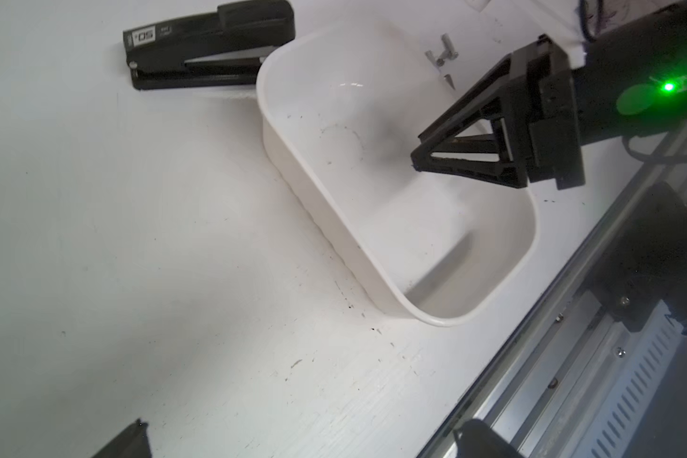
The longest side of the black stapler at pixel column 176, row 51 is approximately 14.5 centimetres.
